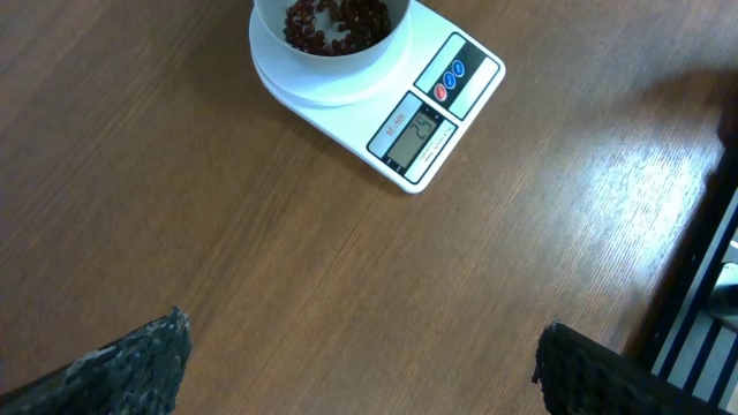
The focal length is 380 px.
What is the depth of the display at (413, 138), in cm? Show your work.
Actual size ≈ 5.0 cm
Endpoints: (396, 162), (429, 118)
Apparent size = sqrt((429 - 396)^2 + (162 - 118)^2) = 55 px
Depth = focal length * actual size / apparent size = 380 * 5.0 / 55 = 34.5 cm
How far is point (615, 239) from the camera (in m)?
0.330
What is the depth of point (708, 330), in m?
0.298
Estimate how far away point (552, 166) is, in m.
0.343
